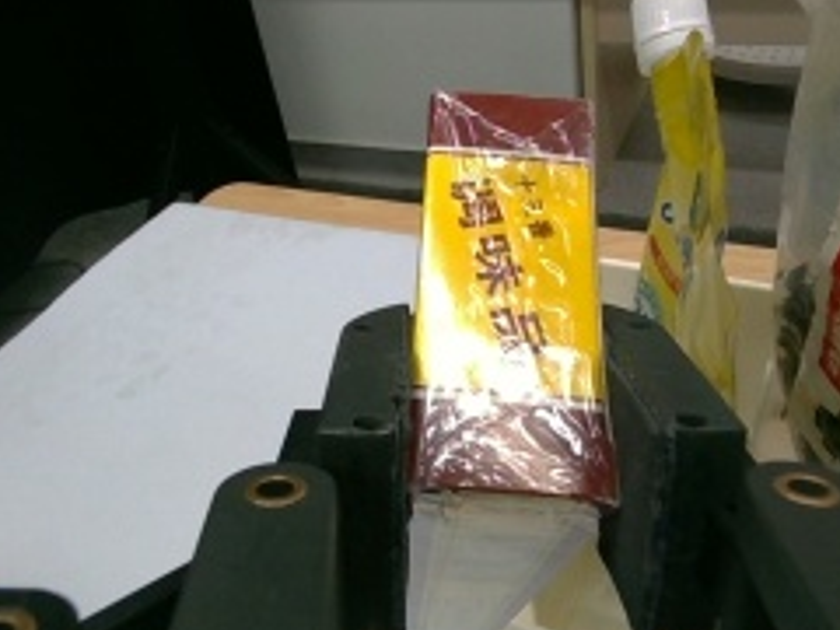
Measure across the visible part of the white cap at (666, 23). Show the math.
Physical size ~ 1.9 cm
Edges: (634, 31), (709, 14)
Apparent size = sqrt((709 - 634)**2 + (31 - 14)**2) = 77 px
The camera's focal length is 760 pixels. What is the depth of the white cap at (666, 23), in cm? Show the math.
Depth = focal length * physical size / apparent size = 760 * 1.9 / 77 = 18.8 cm
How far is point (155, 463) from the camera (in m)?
0.40
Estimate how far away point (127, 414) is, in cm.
42.9
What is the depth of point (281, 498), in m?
0.07
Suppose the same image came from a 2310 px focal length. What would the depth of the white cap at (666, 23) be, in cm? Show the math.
Depth = focal length * physical size / apparent size = 2310 * 1.9 / 77 = 57.0 cm
